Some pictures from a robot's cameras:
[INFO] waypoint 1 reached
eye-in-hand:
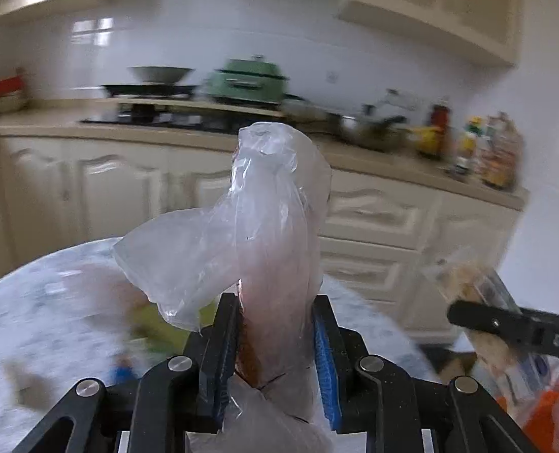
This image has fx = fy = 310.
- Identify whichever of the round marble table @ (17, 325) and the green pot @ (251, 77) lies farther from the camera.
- The green pot
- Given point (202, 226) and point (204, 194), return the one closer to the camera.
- Point (202, 226)
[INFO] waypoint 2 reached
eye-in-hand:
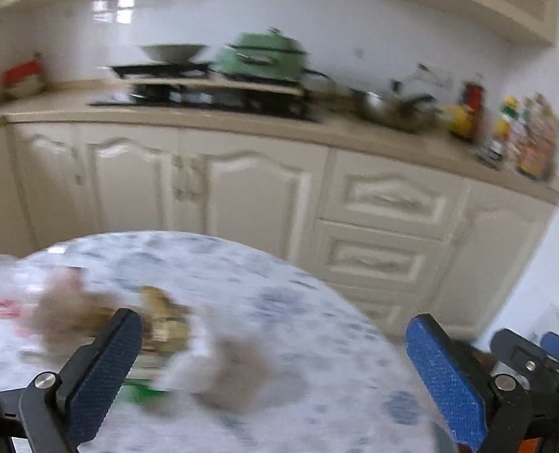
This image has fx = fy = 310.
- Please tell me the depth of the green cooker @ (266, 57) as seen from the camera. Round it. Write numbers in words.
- Eighty-three centimetres
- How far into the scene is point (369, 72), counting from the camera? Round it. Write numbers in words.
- One hundred twenty-one centimetres
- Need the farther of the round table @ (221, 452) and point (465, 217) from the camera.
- Point (465, 217)
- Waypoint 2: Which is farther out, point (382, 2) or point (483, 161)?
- Point (382, 2)
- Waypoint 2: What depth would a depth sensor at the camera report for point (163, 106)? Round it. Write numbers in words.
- Eighty-eight centimetres
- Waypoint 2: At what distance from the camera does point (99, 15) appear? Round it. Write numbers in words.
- One hundred eighteen centimetres
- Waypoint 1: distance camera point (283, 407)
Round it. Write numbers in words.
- Ten centimetres
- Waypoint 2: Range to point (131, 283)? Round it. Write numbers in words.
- Thirty-seven centimetres
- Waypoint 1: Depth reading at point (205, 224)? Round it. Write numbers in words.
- Twelve centimetres
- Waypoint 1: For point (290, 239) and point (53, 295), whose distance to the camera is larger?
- Point (53, 295)
